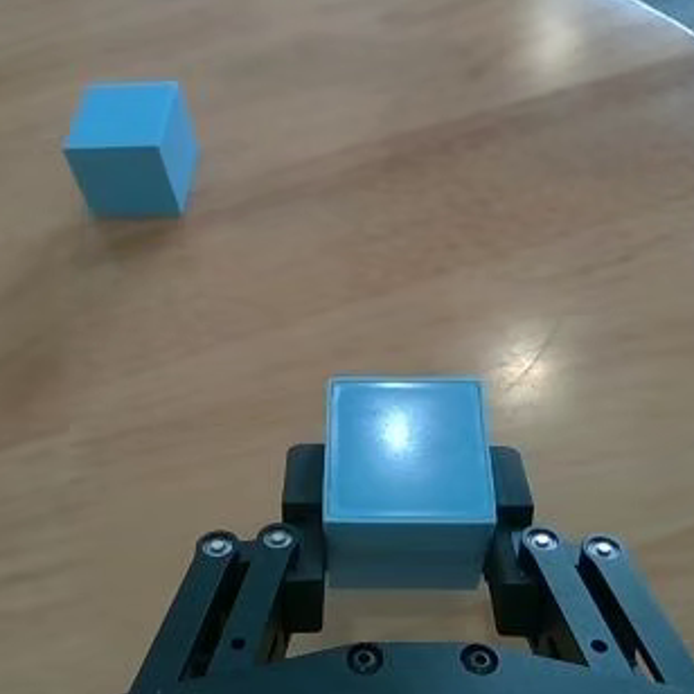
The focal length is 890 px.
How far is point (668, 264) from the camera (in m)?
0.250
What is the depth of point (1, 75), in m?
0.340
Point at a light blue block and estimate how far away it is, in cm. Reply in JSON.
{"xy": [129, 147], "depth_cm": 25.9}
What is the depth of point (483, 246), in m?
0.261
